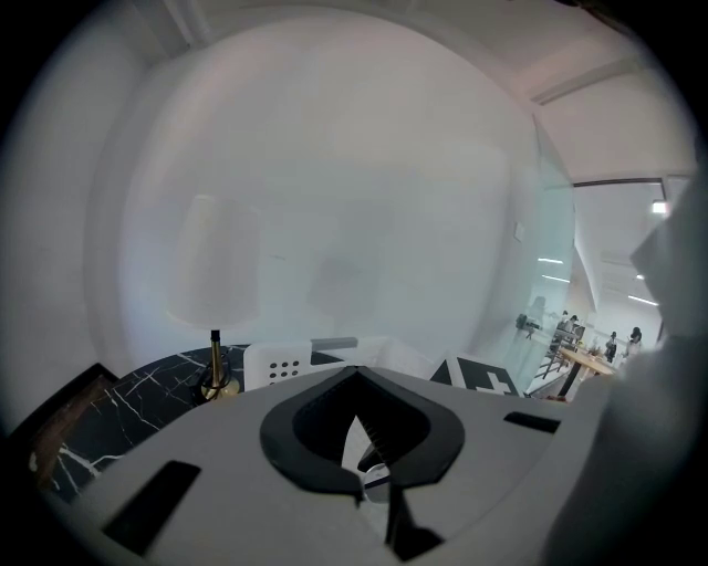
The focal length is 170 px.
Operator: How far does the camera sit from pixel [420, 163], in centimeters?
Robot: 50.4 cm from the camera.
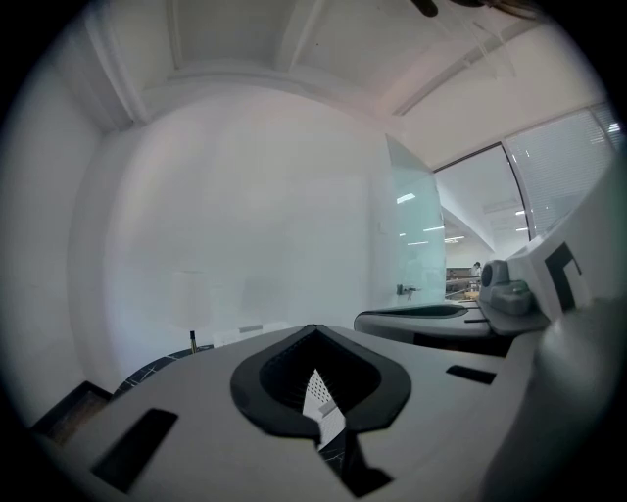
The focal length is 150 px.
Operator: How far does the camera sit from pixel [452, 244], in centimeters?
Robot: 244.4 cm from the camera.
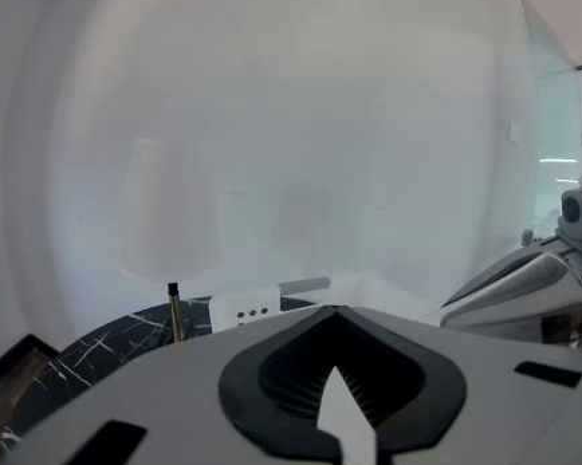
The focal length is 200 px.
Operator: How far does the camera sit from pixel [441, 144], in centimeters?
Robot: 51.0 cm from the camera.
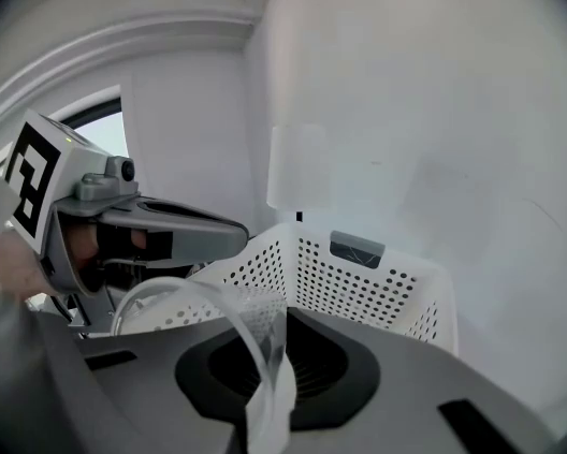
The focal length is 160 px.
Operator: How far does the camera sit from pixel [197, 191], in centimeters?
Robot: 144.8 cm from the camera.
